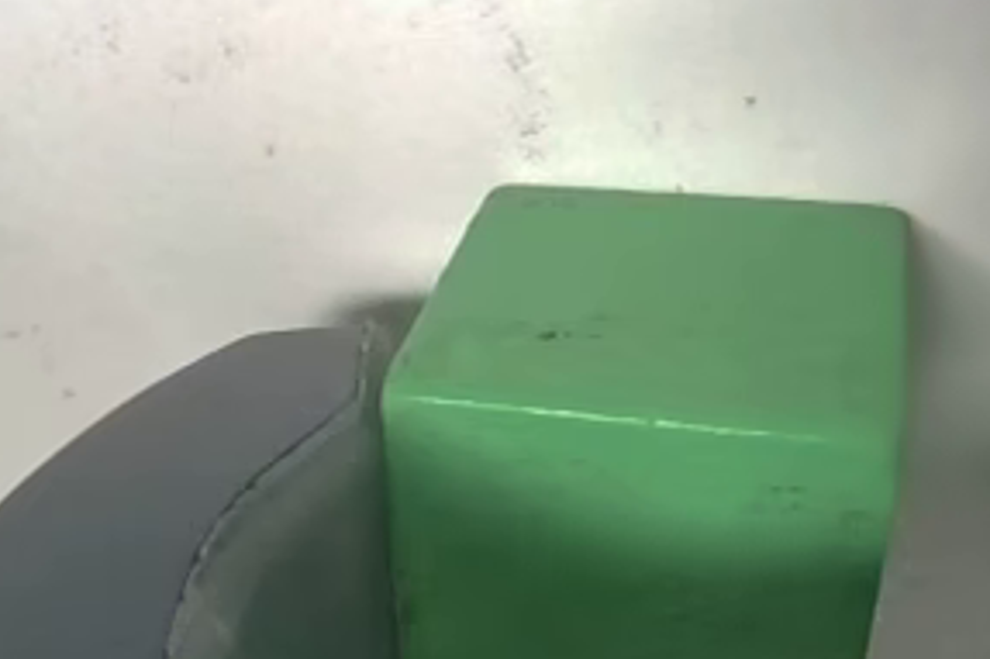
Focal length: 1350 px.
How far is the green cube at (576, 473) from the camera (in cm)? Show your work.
Real span ≈ 3.9 cm
Edges: (389, 458), (894, 500)
Span in pixels = √((894 - 389)² + (500 - 458)²) = 507 px
Distance = focal length × real span / span in pixels = 1350 × 3.9 / 507 = 10.4 cm
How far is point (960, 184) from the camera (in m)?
0.125
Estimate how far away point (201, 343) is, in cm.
16.2
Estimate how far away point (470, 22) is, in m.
0.130
